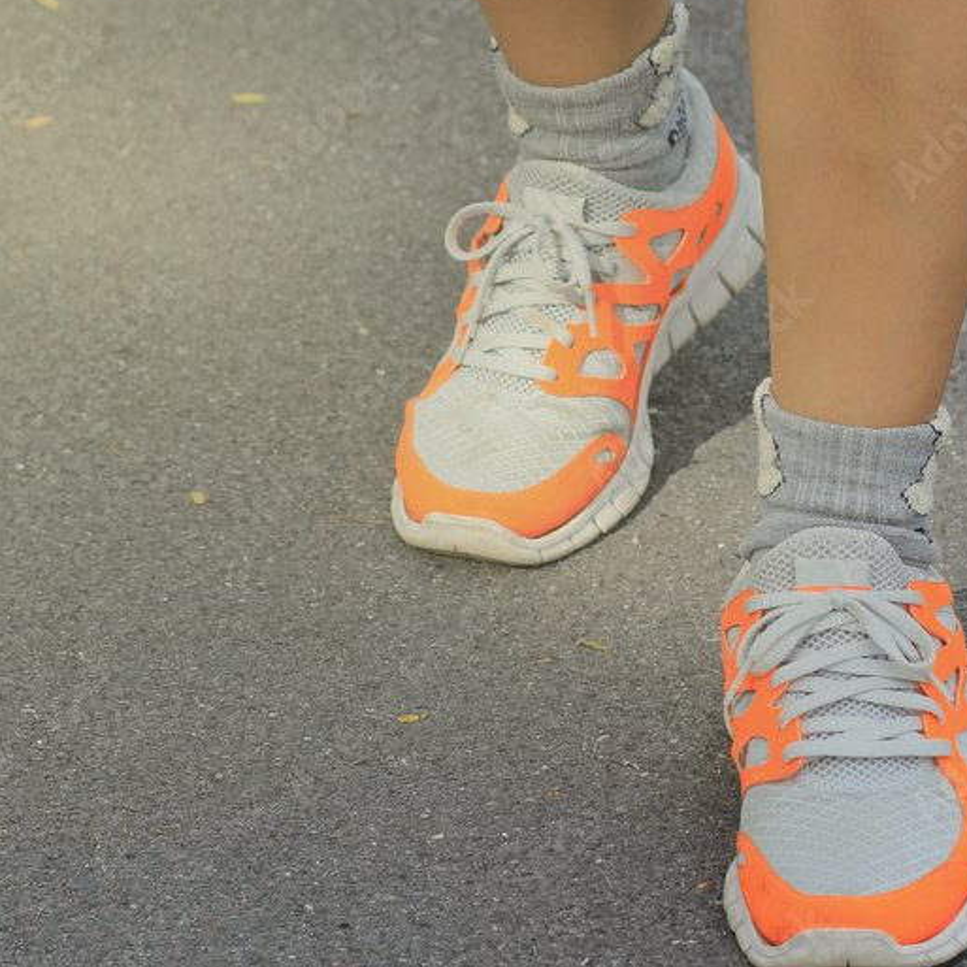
Query: How wide must the gripper open to fit around the shoelace bow at x=845, y=670 in mm? No need to be exact. Format: JSON
Result: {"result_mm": 86}
Query: How broad is the mesh shoe upper at x=545, y=313 in mm? No need to be exact. Format: JSON
Result: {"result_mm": 92}
Query: would the white and orange sneaker at x=568, y=347 be more than 50 mm across
Format: JSON
Result: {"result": true}
